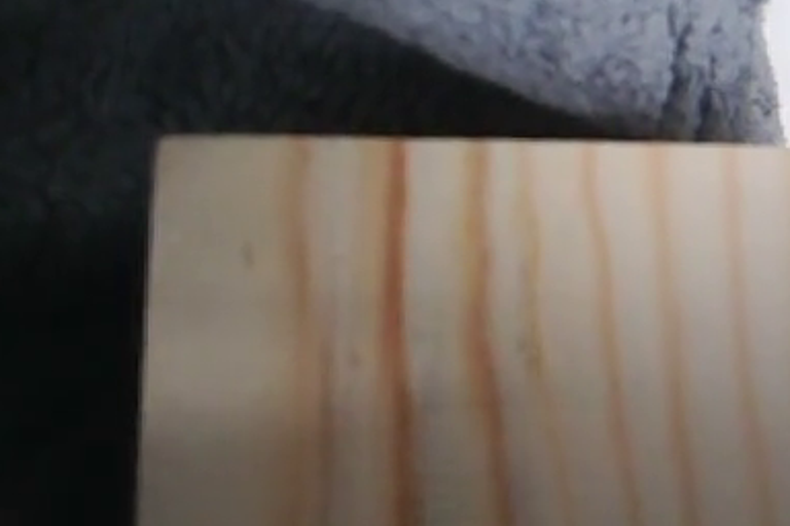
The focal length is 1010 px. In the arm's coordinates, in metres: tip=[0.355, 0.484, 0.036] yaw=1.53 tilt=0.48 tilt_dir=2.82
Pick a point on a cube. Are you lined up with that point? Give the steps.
Cube: at (577, 432)
Spot straight below the gripper: (557, 488)
Error right in the image ≈ -0.004 m
Error up in the image ≈ 0.011 m
Image right, in the arm's axes = (cos(yaw), sin(yaw)) = (cos(1.53), sin(1.53)) = (0.041, 0.999)
Image up, in the arm's axes = (-sin(yaw), cos(yaw)) = (-0.999, 0.041)
Move = error right × image right + error up × image up = -0.004 × (0.041, 0.999) + 0.011 × (-0.999, 0.041) = (-0.011, -0.004) m
New position = tip + move = (0.355, 0.484) + (-0.011, -0.004) = (0.344, 0.480) m
Length of the move = √((-0.011)² + (-0.004)²) = 0.012 m
Lined up (within 0.02 m)? 0.012 < 0.02, so yes
